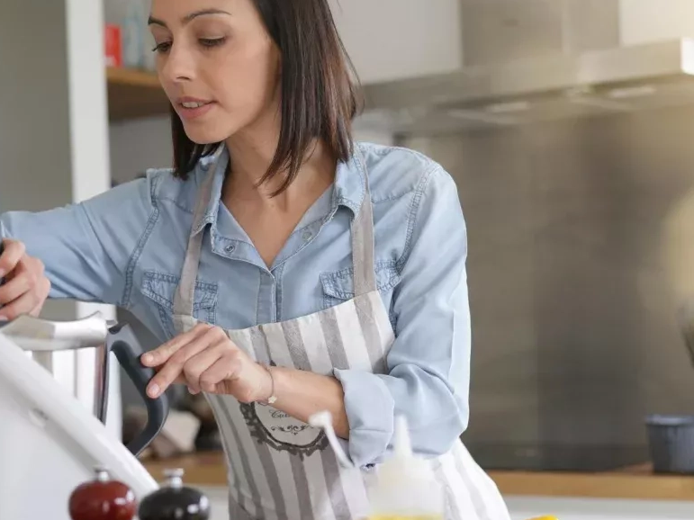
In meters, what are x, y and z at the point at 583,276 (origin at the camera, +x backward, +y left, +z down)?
(-3.30, -0.57, 0.04)

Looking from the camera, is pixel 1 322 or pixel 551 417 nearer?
pixel 1 322

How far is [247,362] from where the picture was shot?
1.24 meters

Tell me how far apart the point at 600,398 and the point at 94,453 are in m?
2.39

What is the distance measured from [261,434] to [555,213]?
6.27 feet

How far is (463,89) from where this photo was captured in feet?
10.1

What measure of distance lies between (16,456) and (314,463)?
1.87 feet

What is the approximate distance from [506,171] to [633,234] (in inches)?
14.1

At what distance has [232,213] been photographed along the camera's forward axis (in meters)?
1.61

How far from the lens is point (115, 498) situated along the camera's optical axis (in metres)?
0.91

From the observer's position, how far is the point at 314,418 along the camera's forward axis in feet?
2.92

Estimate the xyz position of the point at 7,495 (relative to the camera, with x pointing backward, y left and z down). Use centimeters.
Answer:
(-101, 26, 18)

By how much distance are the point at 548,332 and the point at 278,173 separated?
1894 mm

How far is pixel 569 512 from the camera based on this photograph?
2685 mm

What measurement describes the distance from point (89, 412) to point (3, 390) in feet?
0.23

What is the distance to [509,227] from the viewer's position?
3.41 metres

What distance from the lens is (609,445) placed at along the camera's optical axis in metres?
3.23

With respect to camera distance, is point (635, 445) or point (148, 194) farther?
point (635, 445)

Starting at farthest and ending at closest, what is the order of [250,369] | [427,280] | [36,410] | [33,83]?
[33,83]
[427,280]
[250,369]
[36,410]

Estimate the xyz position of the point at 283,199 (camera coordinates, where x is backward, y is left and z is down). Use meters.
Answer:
(-1.61, 0.08, -0.07)

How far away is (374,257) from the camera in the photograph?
5.07 feet

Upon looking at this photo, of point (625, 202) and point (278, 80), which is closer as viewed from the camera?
point (278, 80)

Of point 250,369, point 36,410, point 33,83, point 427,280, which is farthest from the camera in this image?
point 33,83
